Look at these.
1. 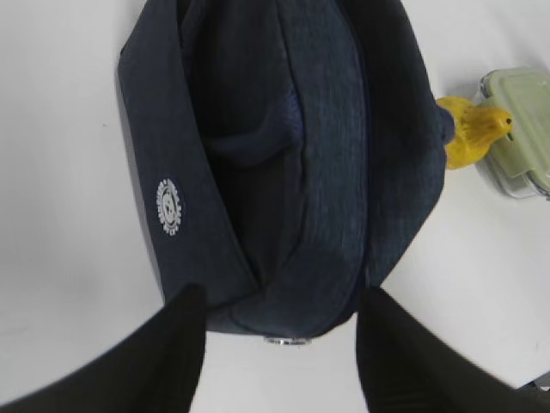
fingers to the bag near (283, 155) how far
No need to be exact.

8 centimeters

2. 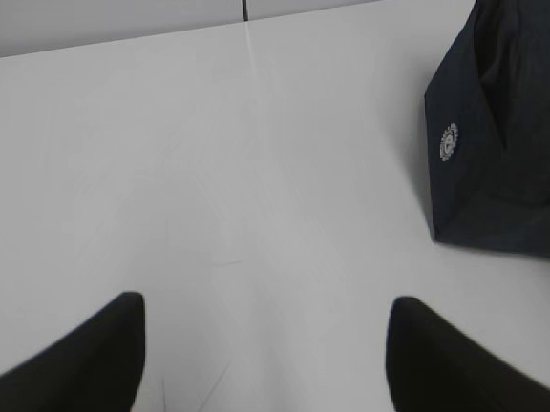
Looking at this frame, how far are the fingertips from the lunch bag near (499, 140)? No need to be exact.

23 centimeters

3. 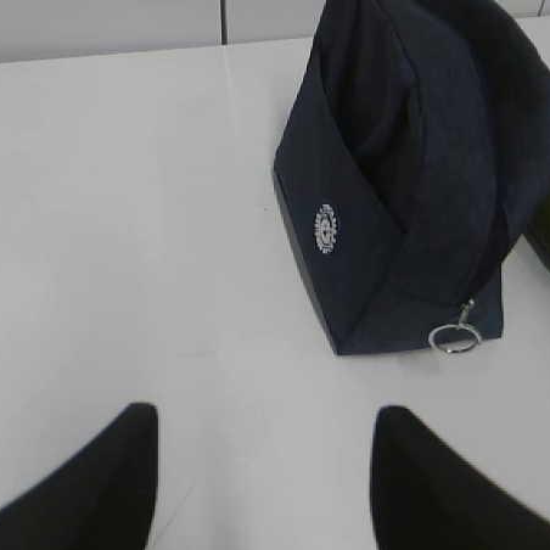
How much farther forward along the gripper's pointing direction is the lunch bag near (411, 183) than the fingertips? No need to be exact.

20 centimeters

